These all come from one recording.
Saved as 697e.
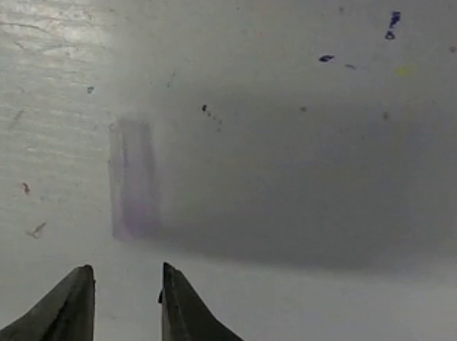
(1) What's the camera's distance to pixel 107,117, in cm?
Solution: 14.9 centimetres
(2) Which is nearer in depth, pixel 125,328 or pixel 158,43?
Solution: pixel 158,43
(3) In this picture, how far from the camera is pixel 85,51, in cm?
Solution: 14.0 centimetres
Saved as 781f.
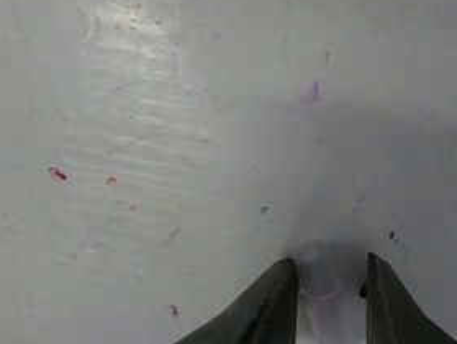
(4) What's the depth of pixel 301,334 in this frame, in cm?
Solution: 15.9 centimetres
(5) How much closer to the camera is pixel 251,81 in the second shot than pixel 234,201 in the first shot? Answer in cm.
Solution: 3.2 centimetres
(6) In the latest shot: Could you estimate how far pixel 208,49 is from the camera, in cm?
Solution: 12.8 centimetres
